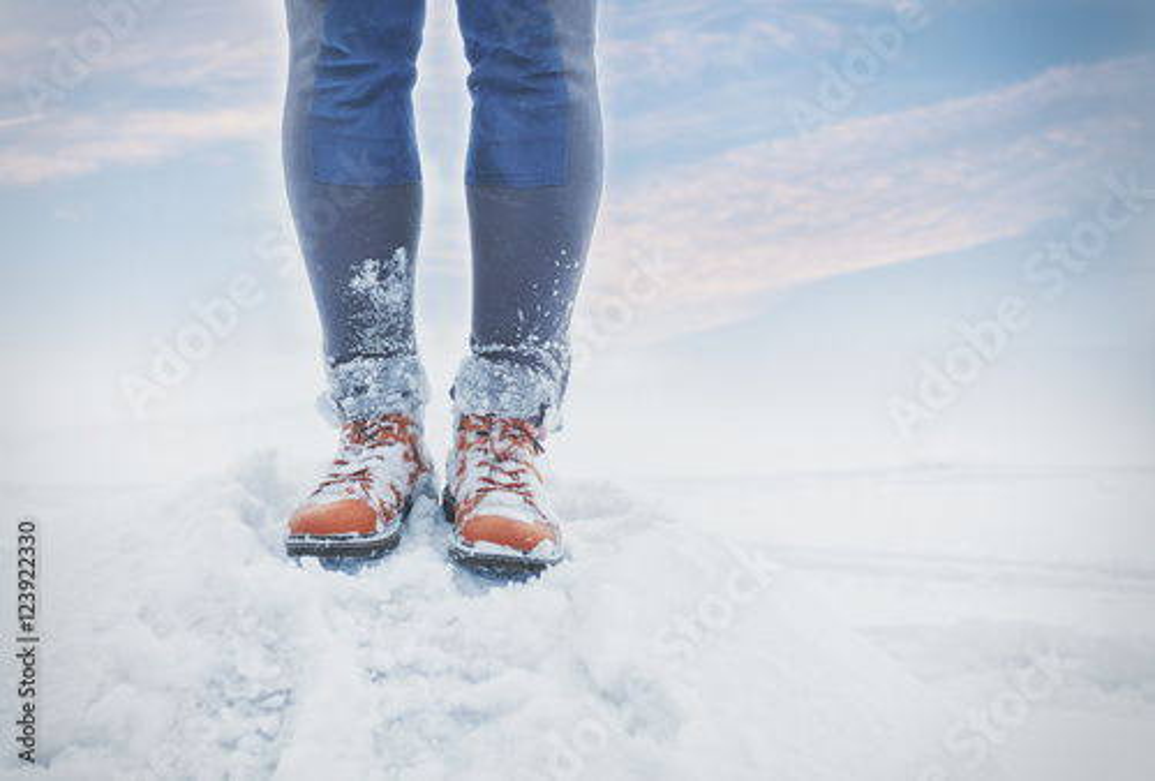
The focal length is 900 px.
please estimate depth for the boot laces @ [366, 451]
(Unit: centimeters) Maybe 118.1 cm.
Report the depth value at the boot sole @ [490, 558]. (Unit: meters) Approximately 1.041 m.
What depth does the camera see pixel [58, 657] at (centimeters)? Somewhere near 91.2 cm.
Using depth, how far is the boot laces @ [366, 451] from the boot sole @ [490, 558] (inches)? My estimate is 9.9 in.
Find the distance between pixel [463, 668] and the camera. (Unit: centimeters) Roughly 93.7 cm.
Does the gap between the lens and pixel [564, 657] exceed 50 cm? Yes
